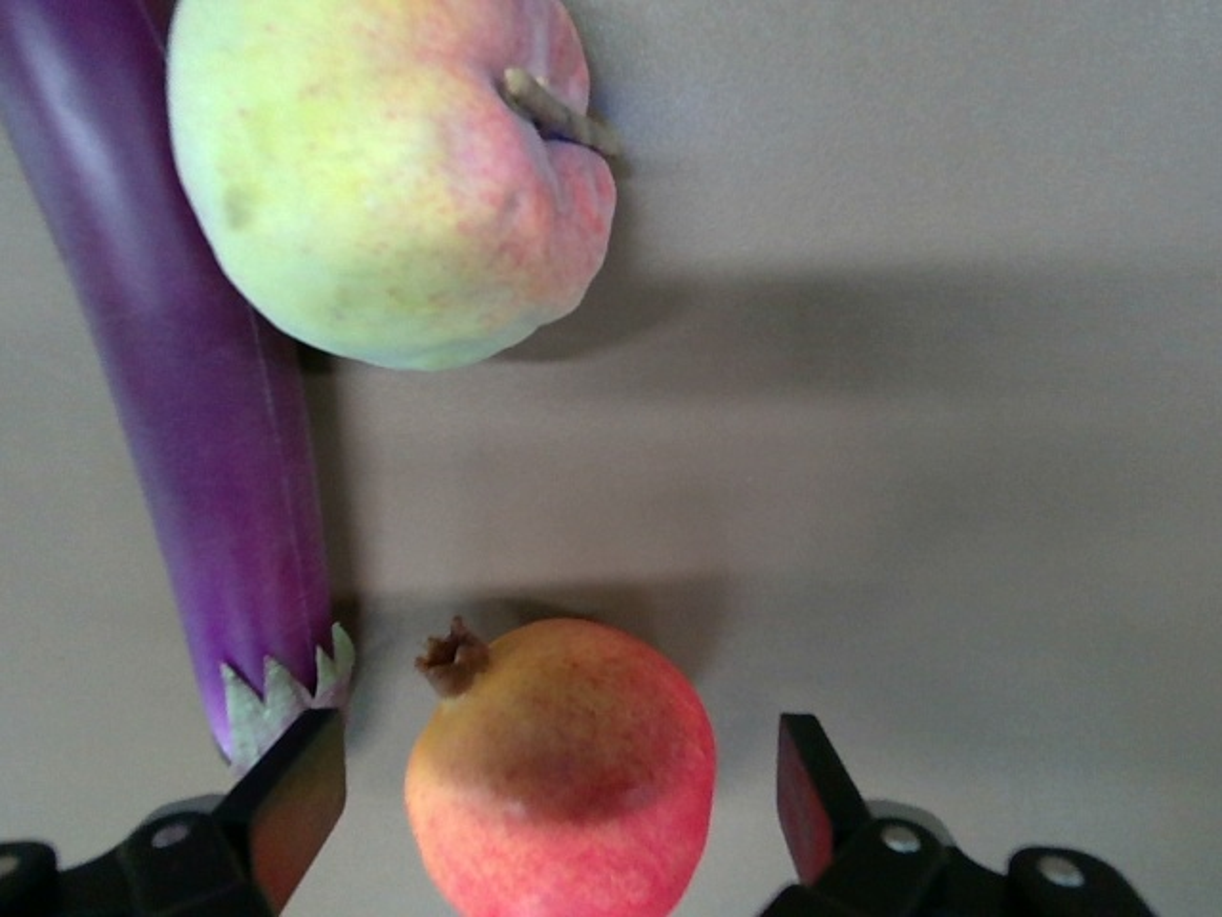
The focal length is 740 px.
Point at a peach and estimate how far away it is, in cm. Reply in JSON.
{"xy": [380, 184], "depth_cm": 10.8}
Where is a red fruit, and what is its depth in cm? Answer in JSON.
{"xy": [562, 784], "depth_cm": 15.8}
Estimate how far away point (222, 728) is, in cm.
19.9
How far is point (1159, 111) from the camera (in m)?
0.159
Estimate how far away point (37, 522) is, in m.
0.215
